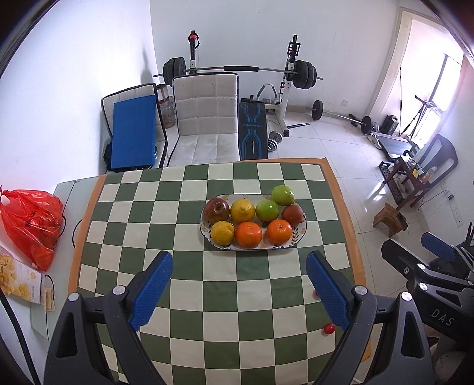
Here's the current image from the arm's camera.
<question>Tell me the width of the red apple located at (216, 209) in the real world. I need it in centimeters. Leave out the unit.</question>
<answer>6.5</answer>
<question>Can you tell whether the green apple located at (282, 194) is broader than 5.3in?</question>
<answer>no</answer>
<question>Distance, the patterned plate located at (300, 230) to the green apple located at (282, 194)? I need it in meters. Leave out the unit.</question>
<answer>0.107</answer>
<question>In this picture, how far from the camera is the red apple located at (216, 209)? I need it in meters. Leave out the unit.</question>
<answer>0.426</answer>
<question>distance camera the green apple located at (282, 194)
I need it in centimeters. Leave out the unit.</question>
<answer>45.3</answer>
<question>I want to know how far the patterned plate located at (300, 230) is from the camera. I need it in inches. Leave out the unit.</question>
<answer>17.8</answer>
